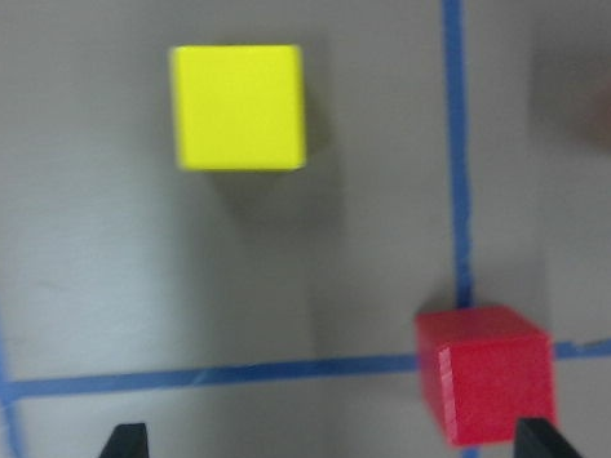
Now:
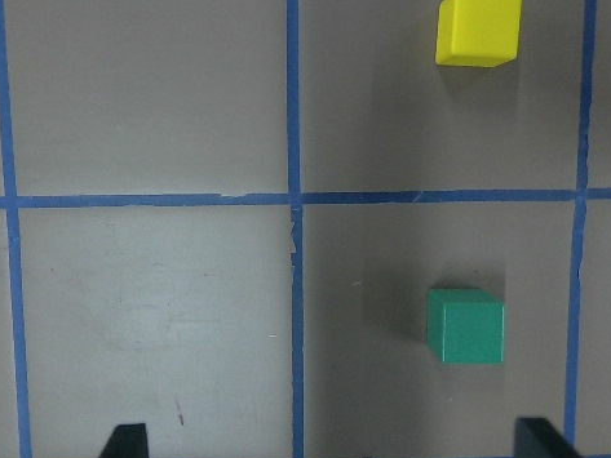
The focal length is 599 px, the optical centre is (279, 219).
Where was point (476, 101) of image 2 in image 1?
[277, 221]
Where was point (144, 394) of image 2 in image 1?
out of view
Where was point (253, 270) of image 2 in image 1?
out of view
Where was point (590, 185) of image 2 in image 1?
hidden
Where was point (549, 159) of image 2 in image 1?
[408, 305]
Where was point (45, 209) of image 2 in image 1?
out of view
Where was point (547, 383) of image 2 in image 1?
out of view
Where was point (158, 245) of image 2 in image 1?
out of view
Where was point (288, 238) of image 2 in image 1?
[1, 453]
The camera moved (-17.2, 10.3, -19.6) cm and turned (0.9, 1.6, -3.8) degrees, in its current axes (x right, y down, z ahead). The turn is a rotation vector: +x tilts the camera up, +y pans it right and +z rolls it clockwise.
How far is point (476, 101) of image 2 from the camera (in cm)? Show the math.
In image 1: (277, 221)
Lens distortion: small
With the camera's turn undone = (277, 221) rotated by (-0.9, -1.6, 3.8) degrees = (260, 230)
Disparity in x = 260 − 476 = -216 px
Pixels from centre = 260 − 279 = -19 px
Depth = (focal length × move right − pixels from centre × move ahead) ÷ disparity = (599 × (-17.2) − (-19) × (-19.6)) ÷ (-216) = (-10302.8 − 372.4) ÷ (-216) = -10675.2 ÷ (-216) = 49.4 cm
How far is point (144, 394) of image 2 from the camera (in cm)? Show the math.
In image 1: out of view, so can't triangulate
Depth by eye ≈ 52.2 cm
